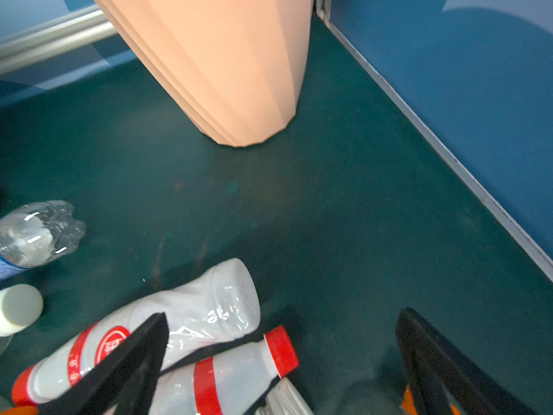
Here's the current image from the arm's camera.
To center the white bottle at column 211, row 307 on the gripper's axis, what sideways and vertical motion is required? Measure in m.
Move the gripper 0.046 m left and 0.063 m down.
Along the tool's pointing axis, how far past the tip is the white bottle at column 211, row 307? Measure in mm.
Around 56 mm to go.
